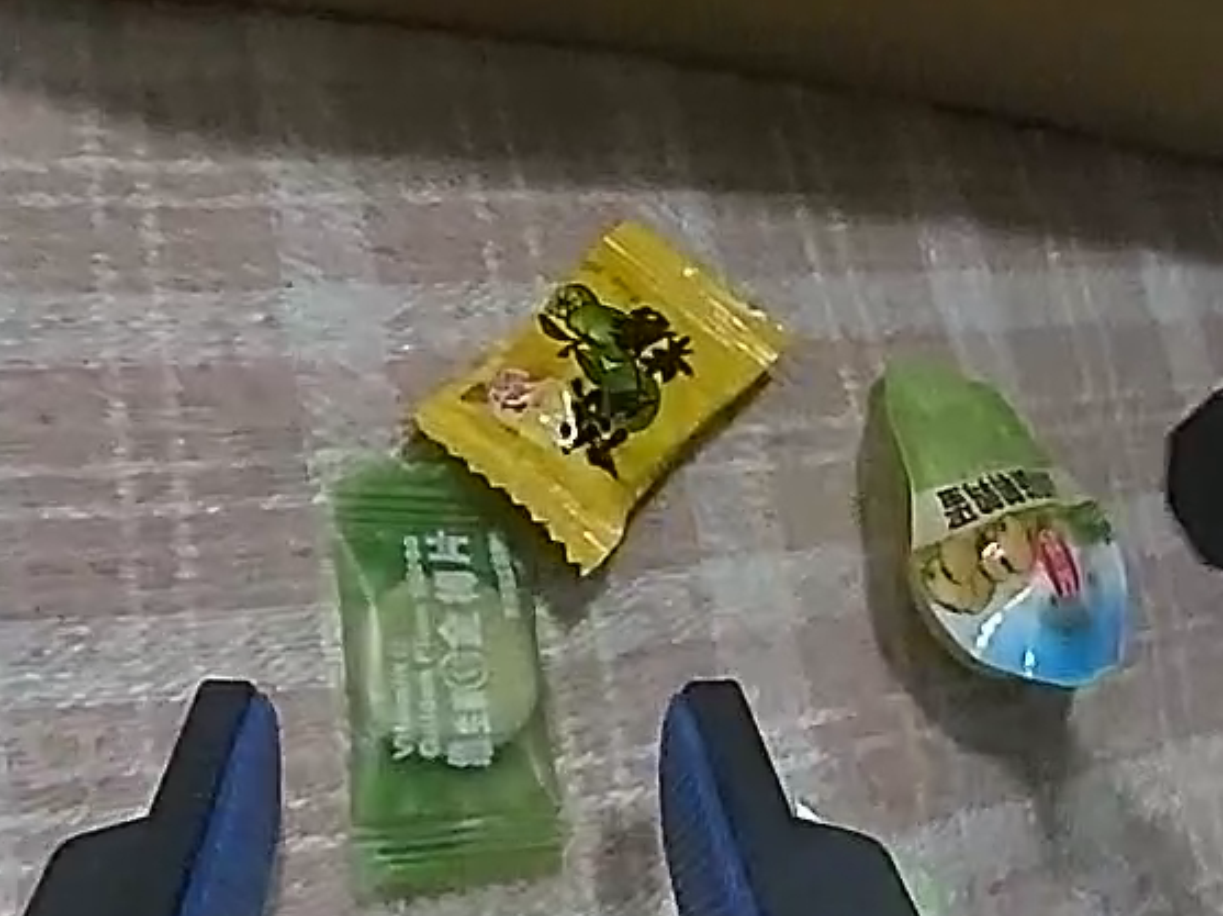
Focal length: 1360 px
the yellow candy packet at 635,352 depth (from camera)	6.4 inches
